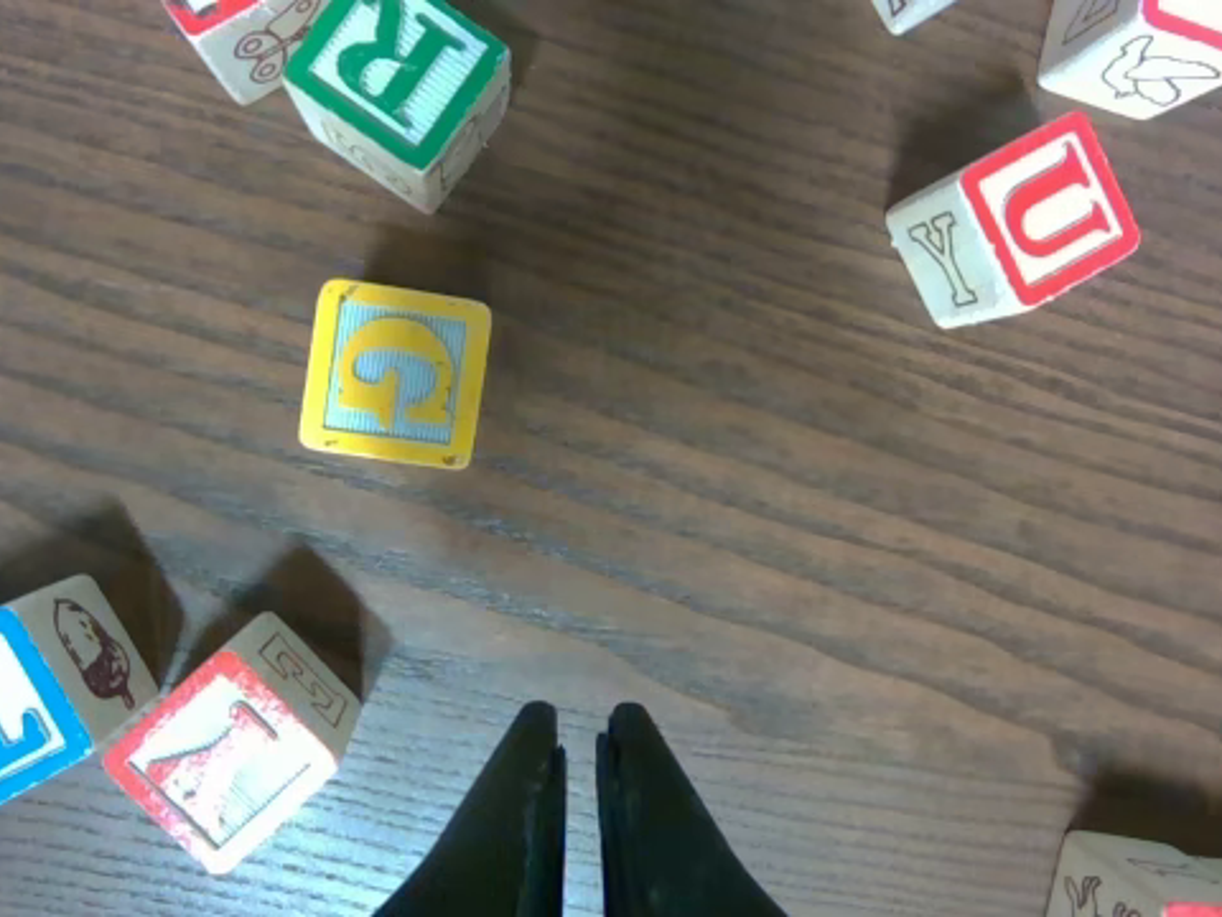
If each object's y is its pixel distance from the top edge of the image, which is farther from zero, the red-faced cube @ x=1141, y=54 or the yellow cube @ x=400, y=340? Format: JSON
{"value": "the yellow cube"}
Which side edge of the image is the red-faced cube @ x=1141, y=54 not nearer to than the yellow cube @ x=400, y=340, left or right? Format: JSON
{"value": "left"}
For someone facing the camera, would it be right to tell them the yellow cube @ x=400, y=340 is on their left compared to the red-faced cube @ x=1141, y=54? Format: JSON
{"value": "no"}
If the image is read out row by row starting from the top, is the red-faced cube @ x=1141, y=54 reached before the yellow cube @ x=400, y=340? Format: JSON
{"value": "yes"}
